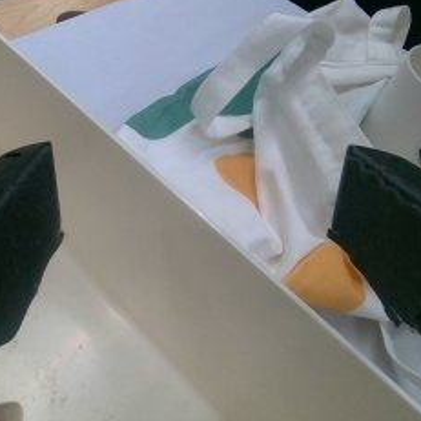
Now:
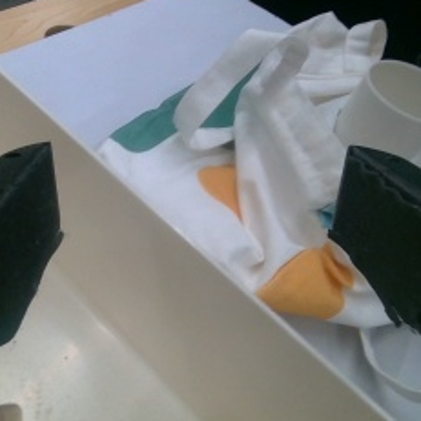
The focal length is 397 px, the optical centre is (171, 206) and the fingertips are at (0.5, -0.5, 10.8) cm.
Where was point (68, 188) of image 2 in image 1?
[81, 176]
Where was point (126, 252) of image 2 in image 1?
[145, 238]
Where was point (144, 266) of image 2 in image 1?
[164, 254]
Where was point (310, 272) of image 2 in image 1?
[331, 265]
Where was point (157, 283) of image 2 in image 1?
[177, 271]
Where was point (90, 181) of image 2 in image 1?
[108, 165]
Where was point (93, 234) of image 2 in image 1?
[109, 219]
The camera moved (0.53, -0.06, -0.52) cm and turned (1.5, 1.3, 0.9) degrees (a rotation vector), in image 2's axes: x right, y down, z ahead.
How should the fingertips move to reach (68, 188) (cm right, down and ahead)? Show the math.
In image 1: (81, 176)
Lens distortion: small
Without the rotation = (81, 176) rotated by (-1.5, -1.3, -0.9) degrees = (71, 188)
Disparity in x = 71 − 68 = 3 px, too small to triangulate
Estimated depth ≈ 18.7 cm
Right of the camera = (x − centre x) × depth / focal length = (68 − 171) × 18.7 / 397 = -4.9 cm
Down from the camera = (y − centre y) × depth / focal length = (188 − 206) × 18.7 / 397 = -0.8 cm
From the fingertips = (right, down, depth) − fingertips = (-4.9, -0.8, 18.7) − (0.5, -0.5, 10.8) = (-5.4, -0.3, 7.9) cm
If I closed now, would that point be between the fingertips? no
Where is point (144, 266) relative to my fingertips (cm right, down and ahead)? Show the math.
In image 1: (164, 254)
Lens distortion: small
Without the rotation = (164, 254) rotated by (-1.5, -1.3, -0.9) degrees = (156, 265)
Disparity in x = 156 − 144 = 12 px
Pixels from centre = 156 − 171 = -15 px
Depth = (focal length × move right − pixels from centre × move ahead) / disparity = (397 × 0.53 − (-15) × (-0.52)) / 12 = (210.41 − 7.8) / 12 = 202.61 / 12 = 16.9 cm
Right of the camera = (x − centre x) × depth / focal length = (144 − 171) × 16.9 / 397 = -1.1 cm
Down from the camera = (y − centre y) × depth / focal length = (266 − 206) × 16.9 / 397 = 2.6 cm
From the fingertips = (right, down, depth) − fingertips = (-1.1, 2.6, 16.9) − (0.5, -0.5, 10.8) = (-1.6, 3.1, 6.1) cm
If I closed now, would that point be between the fingertips? no
